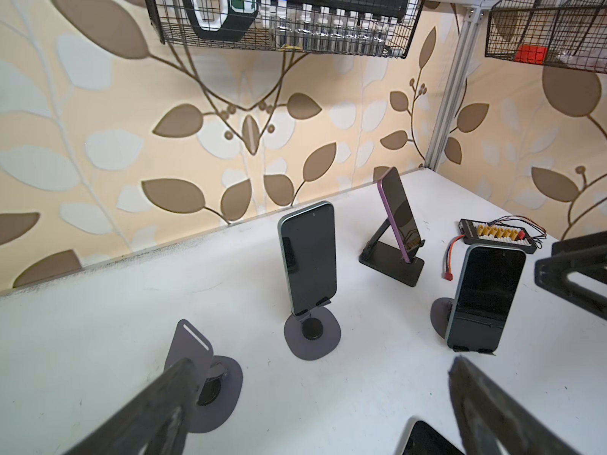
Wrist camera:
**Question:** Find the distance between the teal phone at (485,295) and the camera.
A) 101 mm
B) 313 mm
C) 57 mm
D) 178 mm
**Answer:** B

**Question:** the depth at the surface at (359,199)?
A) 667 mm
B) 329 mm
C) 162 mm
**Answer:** A

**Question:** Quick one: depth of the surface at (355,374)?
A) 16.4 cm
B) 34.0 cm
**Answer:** B

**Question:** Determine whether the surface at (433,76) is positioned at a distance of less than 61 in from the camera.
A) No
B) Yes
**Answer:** B

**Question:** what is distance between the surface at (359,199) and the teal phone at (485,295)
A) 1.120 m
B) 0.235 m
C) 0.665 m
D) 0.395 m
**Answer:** D

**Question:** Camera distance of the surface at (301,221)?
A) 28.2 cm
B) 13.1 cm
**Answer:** A

